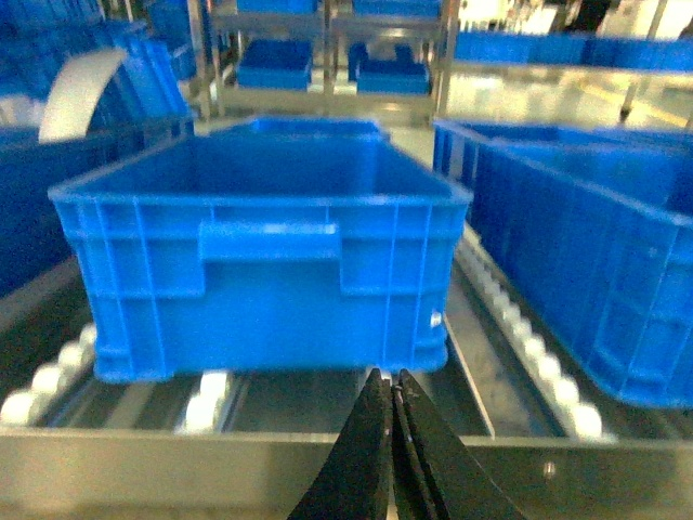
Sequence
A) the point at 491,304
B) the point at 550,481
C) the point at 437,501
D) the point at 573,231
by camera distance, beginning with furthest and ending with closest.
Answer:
the point at 491,304
the point at 573,231
the point at 550,481
the point at 437,501

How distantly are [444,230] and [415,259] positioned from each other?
0.032 m

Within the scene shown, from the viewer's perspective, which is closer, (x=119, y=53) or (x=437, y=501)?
(x=437, y=501)

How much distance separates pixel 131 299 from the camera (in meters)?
0.342

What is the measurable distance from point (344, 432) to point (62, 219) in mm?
321

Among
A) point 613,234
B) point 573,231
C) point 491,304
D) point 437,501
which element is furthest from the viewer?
point 491,304

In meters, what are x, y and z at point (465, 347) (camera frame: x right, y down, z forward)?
(0.101, 0.070, 0.403)

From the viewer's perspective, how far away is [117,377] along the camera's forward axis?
1.197 feet

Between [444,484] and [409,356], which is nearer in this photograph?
[444,484]

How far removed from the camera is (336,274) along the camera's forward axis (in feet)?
1.141

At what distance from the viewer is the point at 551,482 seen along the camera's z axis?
31.4 cm

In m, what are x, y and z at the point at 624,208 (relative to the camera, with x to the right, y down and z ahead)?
(0.219, -0.051, 0.353)

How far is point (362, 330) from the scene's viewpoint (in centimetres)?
37.5

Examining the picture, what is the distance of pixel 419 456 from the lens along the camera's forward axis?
0.073 m

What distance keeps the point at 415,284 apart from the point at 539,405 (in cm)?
17.5

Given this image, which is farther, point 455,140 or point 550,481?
point 455,140

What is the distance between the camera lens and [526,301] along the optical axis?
0.568 m

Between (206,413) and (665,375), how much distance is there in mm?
374

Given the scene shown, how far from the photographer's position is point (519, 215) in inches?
22.67

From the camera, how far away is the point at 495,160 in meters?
0.669

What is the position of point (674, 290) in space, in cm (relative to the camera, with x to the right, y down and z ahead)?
(24.0, 1.5, 32.7)

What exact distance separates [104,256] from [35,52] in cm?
58.1
